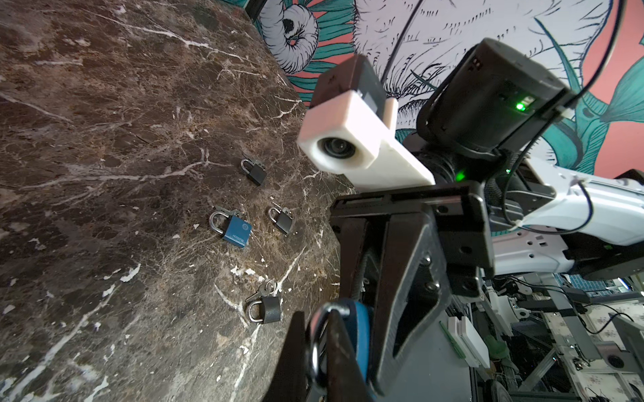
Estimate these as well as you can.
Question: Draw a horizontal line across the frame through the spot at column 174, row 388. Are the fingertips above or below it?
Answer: Above.

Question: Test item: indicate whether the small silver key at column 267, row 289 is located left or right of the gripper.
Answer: Left.

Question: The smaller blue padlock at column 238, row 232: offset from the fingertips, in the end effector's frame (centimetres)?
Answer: 11.2 cm left, then 11.3 cm down, then 21.9 cm forward.

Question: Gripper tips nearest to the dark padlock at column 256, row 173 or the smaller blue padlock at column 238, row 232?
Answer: The smaller blue padlock.

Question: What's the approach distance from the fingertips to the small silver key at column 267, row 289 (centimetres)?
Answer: 18.8 cm.

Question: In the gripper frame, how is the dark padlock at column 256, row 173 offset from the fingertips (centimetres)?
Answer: 10.4 cm left, then 6.7 cm down, then 32.7 cm forward.

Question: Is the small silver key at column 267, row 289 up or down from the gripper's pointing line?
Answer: Down.

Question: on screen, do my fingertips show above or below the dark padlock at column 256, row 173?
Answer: Below.

